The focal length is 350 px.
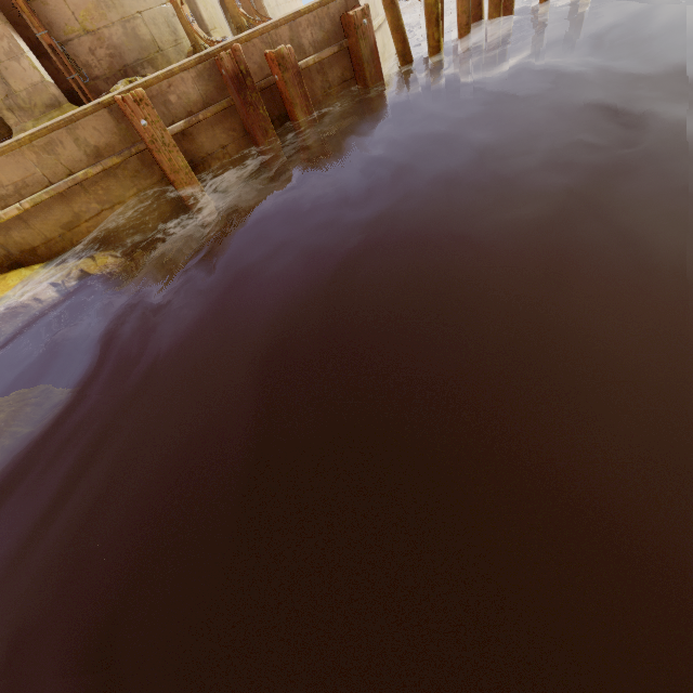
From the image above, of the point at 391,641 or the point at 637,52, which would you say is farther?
the point at 637,52

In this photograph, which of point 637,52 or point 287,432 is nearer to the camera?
point 287,432

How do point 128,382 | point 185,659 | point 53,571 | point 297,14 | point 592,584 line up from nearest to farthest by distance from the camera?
point 592,584
point 185,659
point 53,571
point 128,382
point 297,14

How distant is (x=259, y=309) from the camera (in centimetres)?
441

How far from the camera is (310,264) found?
4777mm

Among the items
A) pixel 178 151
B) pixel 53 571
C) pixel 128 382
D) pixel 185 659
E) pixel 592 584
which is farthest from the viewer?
pixel 178 151

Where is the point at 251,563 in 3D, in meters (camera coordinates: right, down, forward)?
(-0.62, 1.43, 2.28)

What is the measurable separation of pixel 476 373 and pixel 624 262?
170 centimetres

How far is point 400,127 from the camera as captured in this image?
776 cm

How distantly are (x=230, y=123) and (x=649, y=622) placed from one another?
7.96 metres

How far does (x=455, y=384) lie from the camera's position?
2715mm

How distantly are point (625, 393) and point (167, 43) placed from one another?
33.1 ft

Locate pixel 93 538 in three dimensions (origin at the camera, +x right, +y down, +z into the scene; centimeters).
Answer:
(-206, 156, 282)

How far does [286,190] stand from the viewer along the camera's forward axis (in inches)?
276

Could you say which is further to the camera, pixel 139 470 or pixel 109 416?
pixel 109 416

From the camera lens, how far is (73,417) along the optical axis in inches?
142

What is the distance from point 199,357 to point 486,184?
438 centimetres

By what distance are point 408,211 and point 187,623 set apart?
4926mm

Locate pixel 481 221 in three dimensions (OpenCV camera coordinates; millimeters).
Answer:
(1617, -1500, 4156)

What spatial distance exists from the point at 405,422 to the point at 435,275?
1.81 metres

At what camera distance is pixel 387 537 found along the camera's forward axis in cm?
213

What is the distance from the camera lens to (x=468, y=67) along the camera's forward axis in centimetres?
695

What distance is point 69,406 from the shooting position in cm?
368
